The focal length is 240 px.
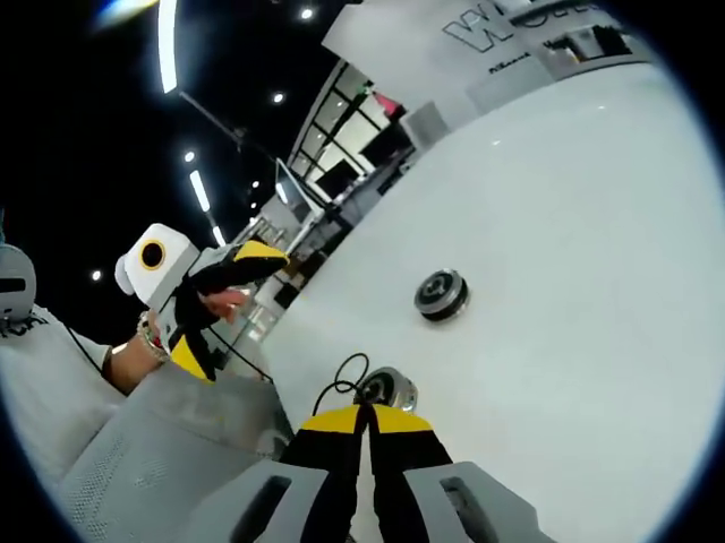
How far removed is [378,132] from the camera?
281.9 cm

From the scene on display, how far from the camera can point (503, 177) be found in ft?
0.823

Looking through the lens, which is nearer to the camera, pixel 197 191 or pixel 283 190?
pixel 283 190

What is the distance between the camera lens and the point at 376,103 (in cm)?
262.6

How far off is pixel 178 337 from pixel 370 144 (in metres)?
3.591

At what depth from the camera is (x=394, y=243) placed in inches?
14.49

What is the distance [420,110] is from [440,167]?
1239 mm

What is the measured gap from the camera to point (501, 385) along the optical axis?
103 mm

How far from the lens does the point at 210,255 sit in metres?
0.193

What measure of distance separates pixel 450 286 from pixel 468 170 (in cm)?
32.1

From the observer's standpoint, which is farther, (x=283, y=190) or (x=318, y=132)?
(x=318, y=132)

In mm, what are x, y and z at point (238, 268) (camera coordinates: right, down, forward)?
(-105, -17, 178)

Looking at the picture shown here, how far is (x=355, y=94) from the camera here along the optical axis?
8.551 feet

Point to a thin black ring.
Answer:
(338, 377)

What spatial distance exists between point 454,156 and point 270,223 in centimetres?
492.3

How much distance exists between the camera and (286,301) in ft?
12.967

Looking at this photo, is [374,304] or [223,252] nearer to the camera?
[223,252]

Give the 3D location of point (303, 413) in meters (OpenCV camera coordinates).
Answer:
(-0.064, 0.128, 0.216)
